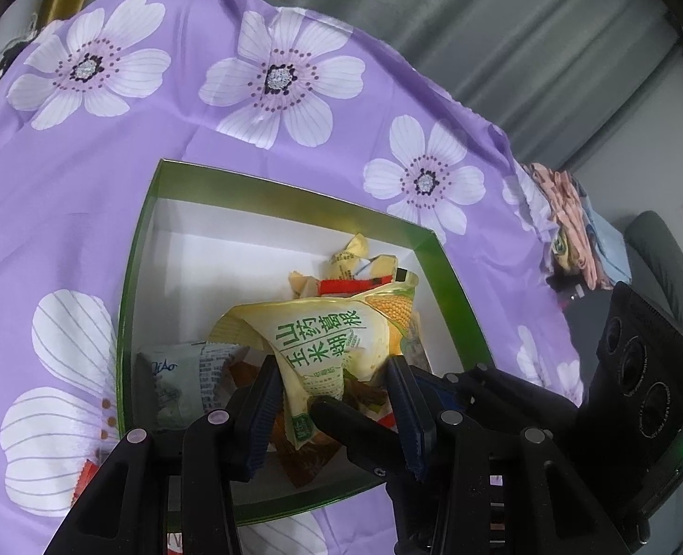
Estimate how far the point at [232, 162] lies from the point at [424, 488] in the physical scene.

Approx. 13.0 inches

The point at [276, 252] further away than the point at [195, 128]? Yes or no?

No

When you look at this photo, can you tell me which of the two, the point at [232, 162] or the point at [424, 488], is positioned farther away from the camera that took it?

The point at [232, 162]

